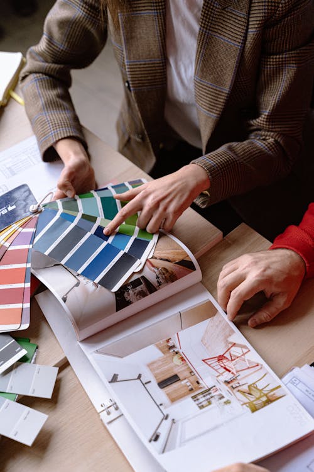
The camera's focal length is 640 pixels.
Compute the depth of the magazine page at (129, 296) in camera coordinates. -> around 884 millimeters
How much distance separates the camera from the spot at pixel (278, 167)? -> around 1070 millimeters
How far would I have to move to get from the spot at pixel (144, 305) to the magazine page at (129, 296) in a straight line? -> around 27 millimeters
